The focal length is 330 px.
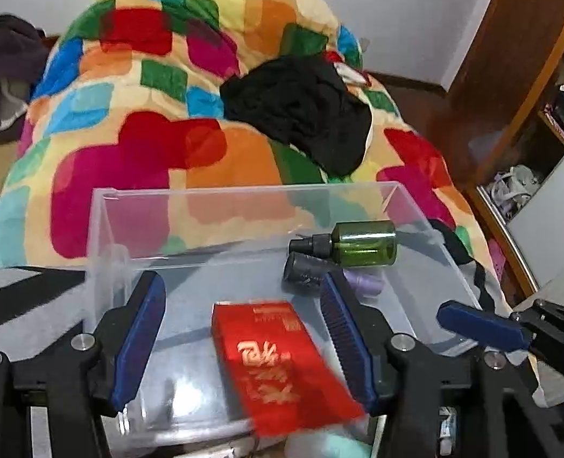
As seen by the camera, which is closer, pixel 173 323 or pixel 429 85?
pixel 173 323

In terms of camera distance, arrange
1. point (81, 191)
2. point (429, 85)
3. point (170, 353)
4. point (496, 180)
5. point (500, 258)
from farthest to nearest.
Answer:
point (429, 85)
point (496, 180)
point (500, 258)
point (81, 191)
point (170, 353)

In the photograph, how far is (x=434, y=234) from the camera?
0.254m

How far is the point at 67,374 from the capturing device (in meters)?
0.060

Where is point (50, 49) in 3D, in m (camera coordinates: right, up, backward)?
(-0.571, 0.438, -0.581)

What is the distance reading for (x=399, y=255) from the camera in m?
0.292

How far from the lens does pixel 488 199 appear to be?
1367mm

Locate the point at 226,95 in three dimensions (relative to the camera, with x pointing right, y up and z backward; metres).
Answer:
(-0.109, 0.271, -0.627)

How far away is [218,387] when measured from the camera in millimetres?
207

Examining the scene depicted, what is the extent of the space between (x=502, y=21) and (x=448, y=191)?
6.012 feet

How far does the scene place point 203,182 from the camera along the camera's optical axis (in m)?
0.413

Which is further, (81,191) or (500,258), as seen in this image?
(500,258)

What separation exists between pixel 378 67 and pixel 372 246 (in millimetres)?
2080

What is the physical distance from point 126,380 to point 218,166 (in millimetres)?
381

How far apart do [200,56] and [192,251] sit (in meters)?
0.529

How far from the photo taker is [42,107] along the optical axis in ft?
1.594

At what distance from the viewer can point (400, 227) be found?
0.949 feet

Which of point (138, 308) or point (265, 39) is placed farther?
point (265, 39)

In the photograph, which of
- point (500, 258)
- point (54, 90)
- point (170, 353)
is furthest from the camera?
point (500, 258)

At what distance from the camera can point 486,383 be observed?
62 millimetres

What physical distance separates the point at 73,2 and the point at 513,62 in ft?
8.097

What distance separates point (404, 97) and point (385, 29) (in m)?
0.484

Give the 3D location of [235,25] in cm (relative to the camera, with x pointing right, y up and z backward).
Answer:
(-9.8, 47.5, -66.3)
